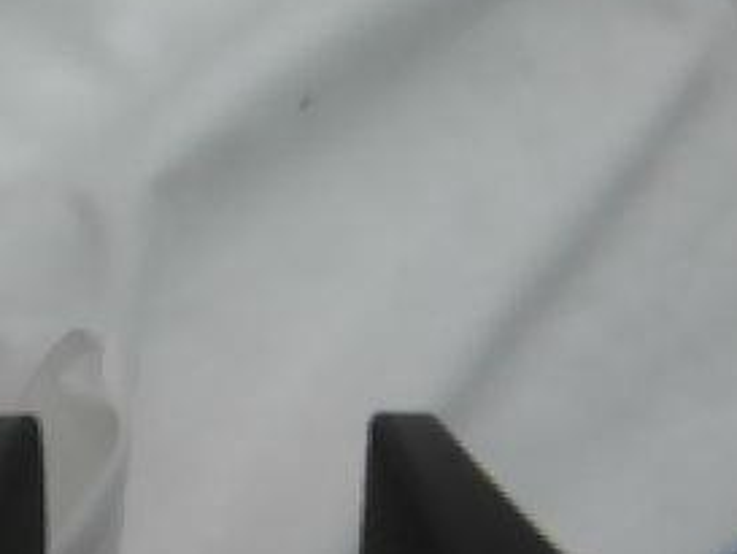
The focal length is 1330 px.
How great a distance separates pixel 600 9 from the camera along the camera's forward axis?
10.79 inches

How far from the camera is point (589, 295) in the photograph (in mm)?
278

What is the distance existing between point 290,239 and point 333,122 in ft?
0.078

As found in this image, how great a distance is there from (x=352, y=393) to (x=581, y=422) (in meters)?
0.050

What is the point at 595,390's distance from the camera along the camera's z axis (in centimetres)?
28.0

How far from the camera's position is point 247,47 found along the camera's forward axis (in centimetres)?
24.6

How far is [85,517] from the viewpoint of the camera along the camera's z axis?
0.780 feet

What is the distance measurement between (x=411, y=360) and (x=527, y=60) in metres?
0.064

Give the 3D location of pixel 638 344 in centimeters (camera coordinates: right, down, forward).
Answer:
(5.4, 1.3, 28.3)

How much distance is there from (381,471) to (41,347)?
13.9 cm

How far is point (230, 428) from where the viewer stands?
25.1 cm

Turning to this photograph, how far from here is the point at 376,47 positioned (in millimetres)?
256

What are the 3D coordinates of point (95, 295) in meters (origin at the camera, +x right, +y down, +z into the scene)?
(-0.049, 0.004, 0.239)

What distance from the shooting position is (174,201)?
9.58 inches

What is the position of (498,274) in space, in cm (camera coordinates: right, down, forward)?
(2.5, -0.1, 26.9)

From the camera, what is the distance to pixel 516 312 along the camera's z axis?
0.272 m

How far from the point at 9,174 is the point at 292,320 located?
0.060 meters

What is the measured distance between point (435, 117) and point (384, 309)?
39 mm
